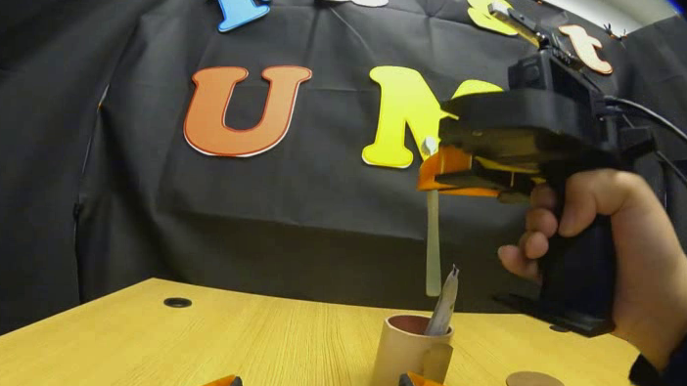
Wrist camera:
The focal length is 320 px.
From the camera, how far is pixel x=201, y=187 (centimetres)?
63.9
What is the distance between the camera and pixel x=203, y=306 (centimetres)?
47.4
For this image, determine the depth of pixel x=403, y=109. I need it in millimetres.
691
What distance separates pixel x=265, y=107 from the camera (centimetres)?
69.4
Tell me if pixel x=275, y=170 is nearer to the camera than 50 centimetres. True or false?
false
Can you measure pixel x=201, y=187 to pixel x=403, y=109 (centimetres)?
49.0
